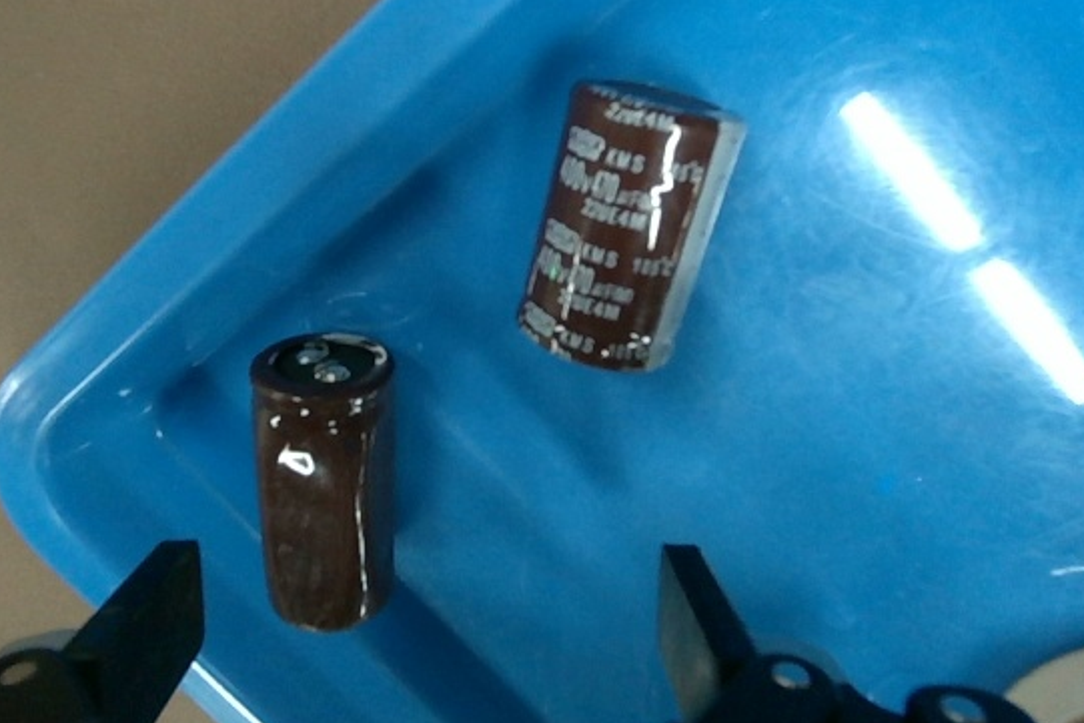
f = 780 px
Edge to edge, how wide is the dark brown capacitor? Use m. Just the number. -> 0.024
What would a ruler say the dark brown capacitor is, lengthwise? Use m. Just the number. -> 0.066
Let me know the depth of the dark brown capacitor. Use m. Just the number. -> 0.155
